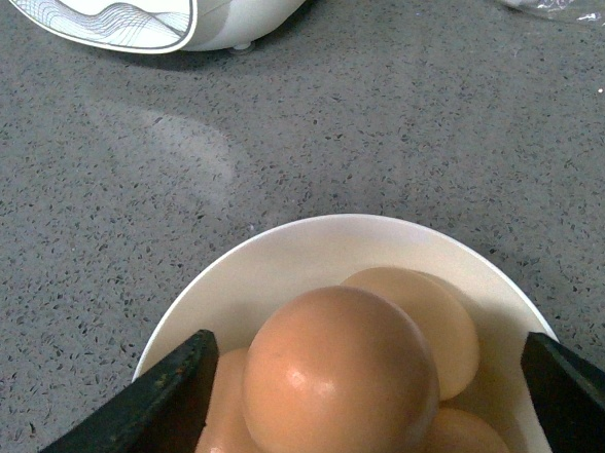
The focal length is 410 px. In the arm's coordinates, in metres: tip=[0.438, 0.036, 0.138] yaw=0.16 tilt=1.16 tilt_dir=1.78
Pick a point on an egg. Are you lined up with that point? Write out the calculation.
Egg: at (339, 386)
Spot straight below the gripper: (362, 343)
Offset right in the picture ≈ -0.004 m
Offset up in the picture ≈ -0.018 m
Picture right, in the arm's axes = (cos(yaw), sin(yaw)) = (cos(0.16), sin(0.16)) = (0.987, 0.159)
Picture up, in the arm's axes = (-sin(yaw), cos(yaw)) = (-0.159, 0.987)
Move = offset right · picture right + offset up · picture up = -0.004 · (0.987, 0.159) + (-0.018) · (-0.159, 0.987) = (-0.001, -0.018) m
Target = tip + move = (0.438, 0.036) + (-0.001, -0.018) = (0.437, 0.018) m
Distance to move = √((-0.001)² + (-0.018)²) = 0.018 m
Lined up (within 0.02 m)? 0.018 < 0.02, so yes
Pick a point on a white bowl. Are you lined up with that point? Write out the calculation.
White bowl: at (308, 241)
Spot straight below the gripper: (362, 343)
Offset right in the picture ≈ -0.016 m
Offset up in the picture ≈ 0.043 m
Picture right, in the arm's axes = (cos(yaw), sin(yaw)) = (cos(0.16), sin(0.16)) = (0.987, 0.159)
Picture up, in the arm's axes = (-sin(yaw), cos(yaw)) = (-0.159, 0.987)
Move = offset right · picture right + offset up · picture up = -0.016 · (0.987, 0.159) + 0.043 · (-0.159, 0.987) = (-0.023, 0.040) m
Target = tip + move = (0.438, 0.036) + (-0.023, 0.040) = (0.415, 0.076) m
Distance to move = √((-0.023)² + 0.040²) = 0.046 m
Lined up (within 0.02 m)? 0.046 ≥ 0.02, so no
